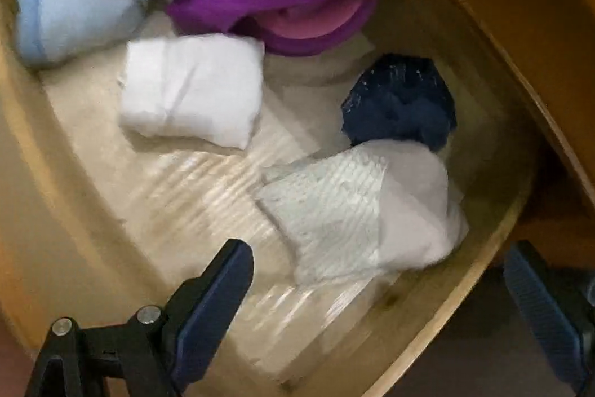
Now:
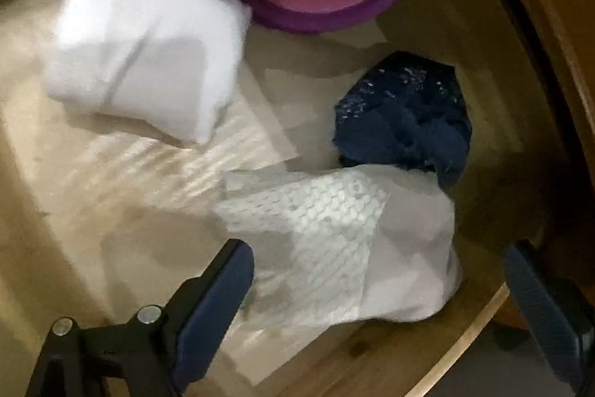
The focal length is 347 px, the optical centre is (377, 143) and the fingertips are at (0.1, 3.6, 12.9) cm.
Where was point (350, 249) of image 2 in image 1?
[364, 202]
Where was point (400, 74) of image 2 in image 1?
[387, 71]
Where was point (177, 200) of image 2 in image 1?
[229, 194]
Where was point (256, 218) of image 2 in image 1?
[291, 192]
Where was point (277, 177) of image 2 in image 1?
[304, 164]
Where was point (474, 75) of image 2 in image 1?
[455, 63]
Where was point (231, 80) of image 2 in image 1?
[258, 98]
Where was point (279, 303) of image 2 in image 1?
[318, 259]
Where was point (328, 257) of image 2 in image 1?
[350, 213]
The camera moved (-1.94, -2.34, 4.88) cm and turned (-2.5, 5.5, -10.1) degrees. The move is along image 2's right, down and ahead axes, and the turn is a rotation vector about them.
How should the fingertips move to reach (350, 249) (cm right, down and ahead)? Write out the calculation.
Match in image 1: (364, 202)
Lens distortion: small
Corrected for the turn = (364, 202) rotated by (2.5, -5.5, 10.1) degrees = (322, 181)
Disparity in y = 181 - 249 = -68 px
Pixels from centre = 181 - 143 = 38 px
Depth = (focal length · move down - pixels from centre · move ahead) / disparity = (347 · (-2.34) - 38 · 4.88) / (-68) = (-811.98 - 185.44) / (-68) = -997.42 / (-68) = 14.7 cm
Right of the camera = (x - centre x) · depth / focal length = (350 - 377) · 14.7 / 347 = -1.1 cm
Down from the camera = (y - centre y) · depth / focal length = (249 - 143) · 14.7 / 347 = 4.5 cm
Offset = (right, down, depth) - fingertips = (-1.1, 4.5, 14.7) - (0.1, 3.6, 12.9) = (-1.2, 0.9, 1.8) cm
Between the fingers? maybe
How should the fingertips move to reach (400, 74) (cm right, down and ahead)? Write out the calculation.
Match in image 1: (387, 71)
Lens distortion: small
Corrected for the turn = (387, 71) rotated by (2.5, -5.5, 10.1) degrees = (368, 55)
Disparity in x = 368 - 400 = -32 px
Pixels from centre = 368 - 377 = -9 px
Depth = (focal length · move right - pixels from centre · move ahead) / disparity = (347 · (-1.94) - (-9) · 4.88) / (-32) = (-673.18 - (-43.92)) / (-32) = -629.26 / (-32) = 19.7 cm
Right of the camera = (x - centre x) · depth / focal length = (400 - 377) · 19.7 / 347 = 1.3 cm
Down from the camera = (y - centre y) · depth / focal length = (74 - 143) · 19.7 / 347 = -3.9 cm
Offset = (right, down, depth) - fingertips = (1.3, -3.9, 19.7) - (0.1, 3.6, 12.9) = (1.2, -7.5, 6.8) cm
Between the fingers? no
